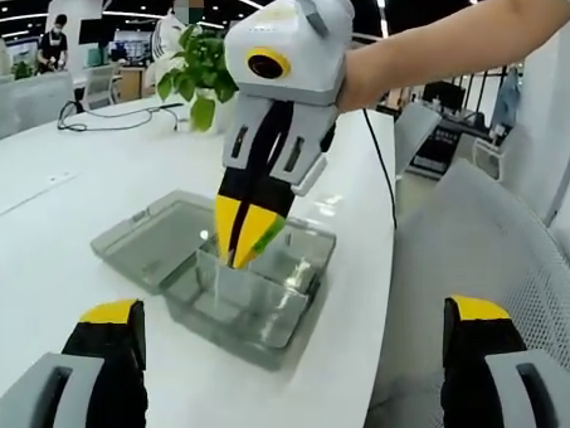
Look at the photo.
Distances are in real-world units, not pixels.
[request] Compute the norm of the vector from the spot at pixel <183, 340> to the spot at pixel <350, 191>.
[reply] 16 inches
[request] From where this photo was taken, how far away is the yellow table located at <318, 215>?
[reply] I don't see the yellow table anywhere in the frame.
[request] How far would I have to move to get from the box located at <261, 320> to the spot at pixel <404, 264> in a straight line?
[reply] 8 inches
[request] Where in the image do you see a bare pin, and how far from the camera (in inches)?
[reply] I don't see the bare pin anywhere in the frame.
